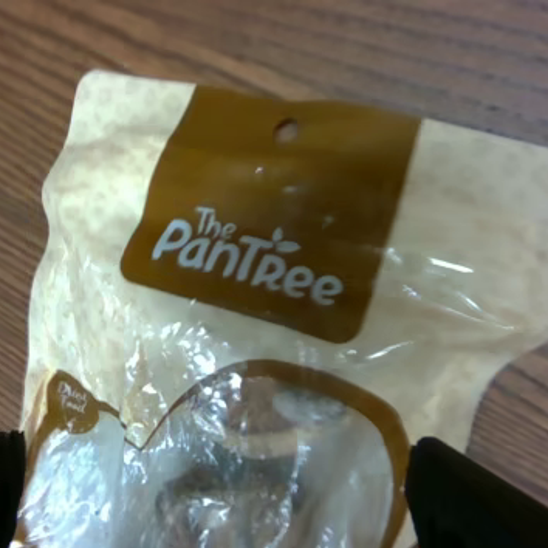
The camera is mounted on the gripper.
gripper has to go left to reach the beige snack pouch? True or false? False
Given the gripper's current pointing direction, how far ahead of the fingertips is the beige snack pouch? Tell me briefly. Around 6.0 centimetres to go.
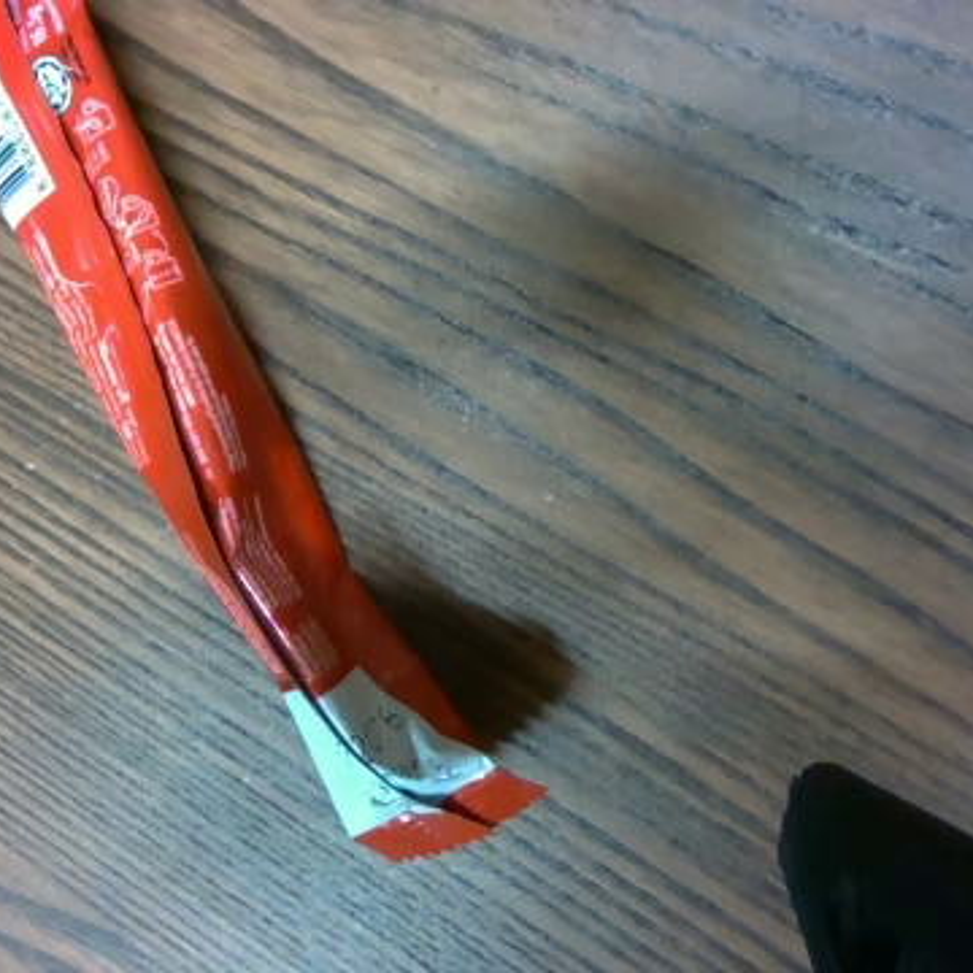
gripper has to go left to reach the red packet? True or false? True
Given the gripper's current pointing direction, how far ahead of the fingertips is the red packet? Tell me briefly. Around 6.8 centimetres to go.
